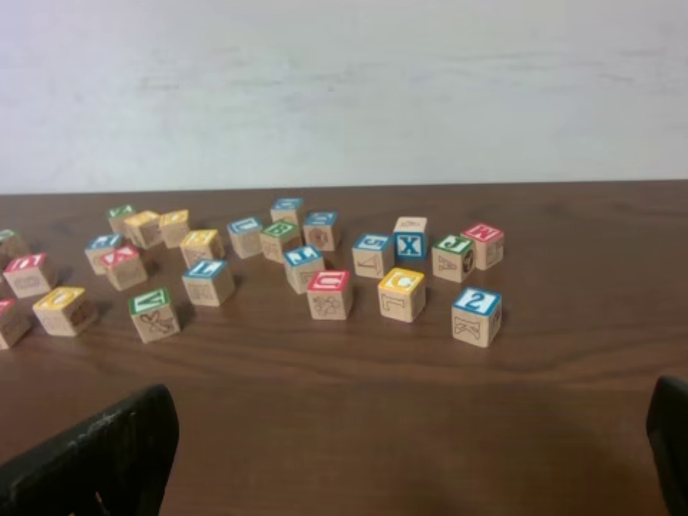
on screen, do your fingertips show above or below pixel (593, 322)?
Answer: below
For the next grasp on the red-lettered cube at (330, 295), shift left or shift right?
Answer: left
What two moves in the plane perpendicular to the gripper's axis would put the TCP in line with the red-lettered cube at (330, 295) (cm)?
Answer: 6.1 centimeters left, 11.4 centimeters down
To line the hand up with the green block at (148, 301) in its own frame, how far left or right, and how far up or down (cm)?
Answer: 21.0 centimeters left, 12.0 centimeters down
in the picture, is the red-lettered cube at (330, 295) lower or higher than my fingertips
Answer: higher
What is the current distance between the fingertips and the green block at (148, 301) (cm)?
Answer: roughly 35.1 centimeters
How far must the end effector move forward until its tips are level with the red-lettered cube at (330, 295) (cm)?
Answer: roughly 25.6 centimeters
